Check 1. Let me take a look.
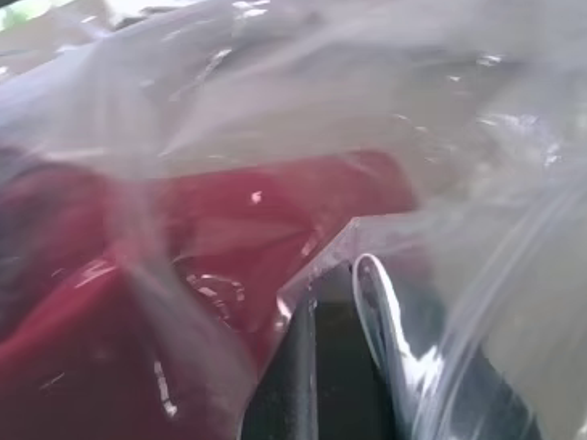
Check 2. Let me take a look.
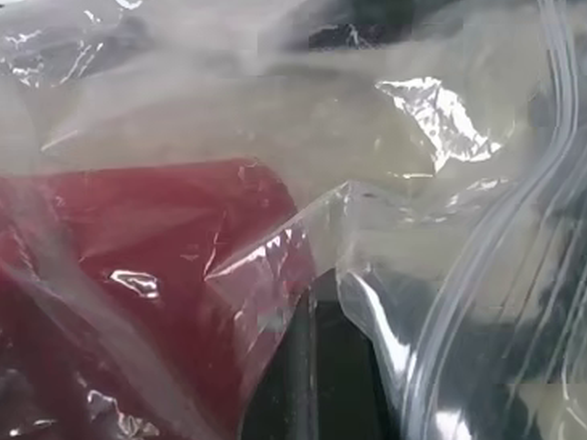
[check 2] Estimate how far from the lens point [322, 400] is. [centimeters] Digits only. 6.4
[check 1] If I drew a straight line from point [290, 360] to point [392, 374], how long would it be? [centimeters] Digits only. 1.2
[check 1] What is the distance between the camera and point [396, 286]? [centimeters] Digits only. 7.7
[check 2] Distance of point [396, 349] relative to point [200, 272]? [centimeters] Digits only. 5.6
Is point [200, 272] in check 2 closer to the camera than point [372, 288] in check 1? No.
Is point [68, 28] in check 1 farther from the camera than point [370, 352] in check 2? Yes.
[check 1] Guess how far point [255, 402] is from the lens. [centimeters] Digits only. 6.8
